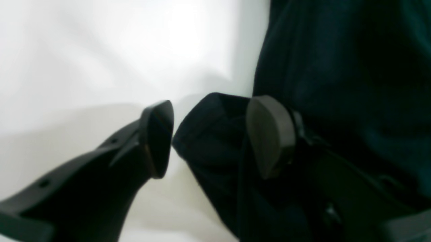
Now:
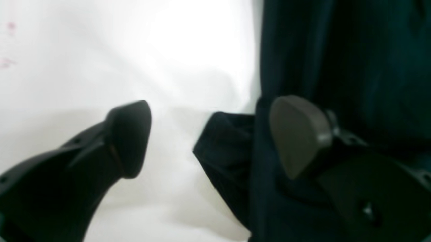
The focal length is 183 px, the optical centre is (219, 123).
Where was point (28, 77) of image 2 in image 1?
out of view
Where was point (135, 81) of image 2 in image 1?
[105, 79]
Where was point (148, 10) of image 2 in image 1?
out of view
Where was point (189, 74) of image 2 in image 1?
[173, 71]
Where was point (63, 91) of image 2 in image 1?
[10, 91]
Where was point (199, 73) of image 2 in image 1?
[186, 70]
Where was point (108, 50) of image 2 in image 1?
[67, 38]
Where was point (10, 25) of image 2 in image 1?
out of view
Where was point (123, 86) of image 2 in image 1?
[89, 85]
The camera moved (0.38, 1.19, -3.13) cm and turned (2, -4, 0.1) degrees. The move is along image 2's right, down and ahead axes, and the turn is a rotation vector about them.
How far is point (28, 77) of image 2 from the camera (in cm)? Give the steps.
Same point in image 1: out of view, so can't triangulate
Depth ≈ 18.6 cm
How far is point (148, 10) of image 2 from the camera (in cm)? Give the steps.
Same point in image 1: out of view, so can't triangulate
Depth ≈ 16.9 cm
